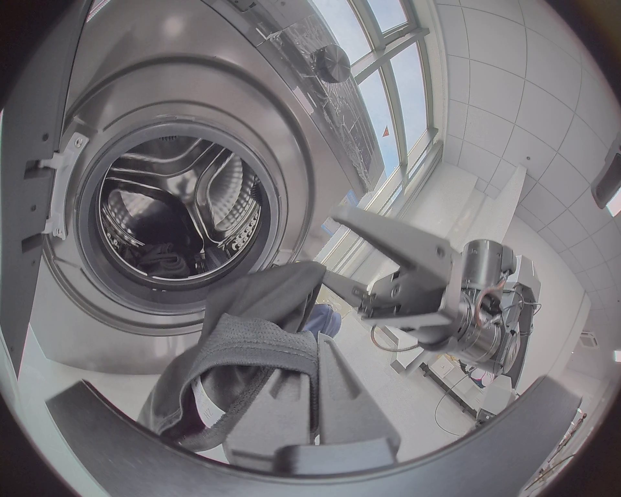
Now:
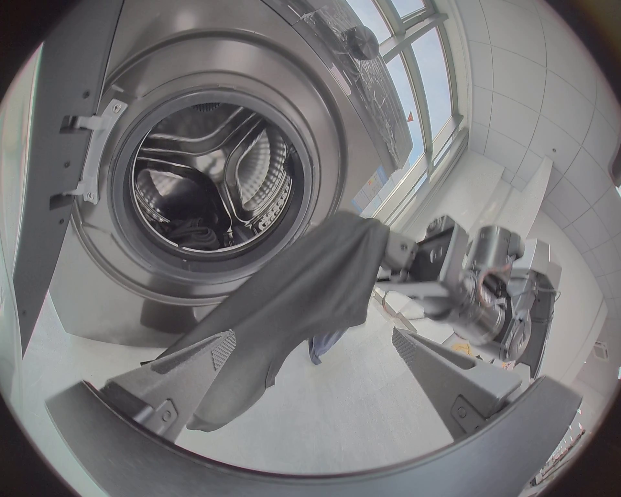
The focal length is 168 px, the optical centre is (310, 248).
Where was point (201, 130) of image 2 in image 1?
[173, 149]
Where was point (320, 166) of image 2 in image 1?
[287, 195]
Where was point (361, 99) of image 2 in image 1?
[328, 125]
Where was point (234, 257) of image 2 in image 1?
[204, 284]
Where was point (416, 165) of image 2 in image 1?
[392, 177]
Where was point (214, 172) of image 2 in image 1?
[185, 192]
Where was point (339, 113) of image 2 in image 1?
[306, 141]
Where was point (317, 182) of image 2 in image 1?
[285, 211]
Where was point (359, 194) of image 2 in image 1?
[329, 220]
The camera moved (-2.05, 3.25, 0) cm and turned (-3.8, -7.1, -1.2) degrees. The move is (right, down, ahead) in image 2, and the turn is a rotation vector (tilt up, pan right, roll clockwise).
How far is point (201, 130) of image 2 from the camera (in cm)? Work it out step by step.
Same point in image 1: (173, 149)
Lens distortion: too large to triangulate
Depth ≈ 32.8 cm
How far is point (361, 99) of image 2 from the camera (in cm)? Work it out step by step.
Same point in image 1: (328, 125)
Lens distortion: too large to triangulate
Depth ≈ 20.7 cm
